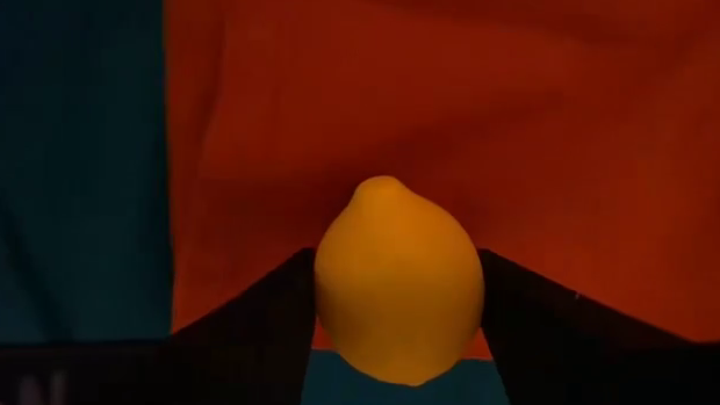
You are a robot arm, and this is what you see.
(1) What depth would a depth sensor at the camera report for the surface at (523, 392), in cm?
Solution: 7.8 centimetres.
(2) Would you say the surface at (393, 283) sits under 22 centimetres away from the camera? True or false?
Solution: True.
(3) How far back from the lens is the surface at (135, 163), in cm?
Solution: 10.2 centimetres.
(4) I want to know how far the surface at (366, 135) is from the camera. Give it in cm.
Solution: 10.6 centimetres.
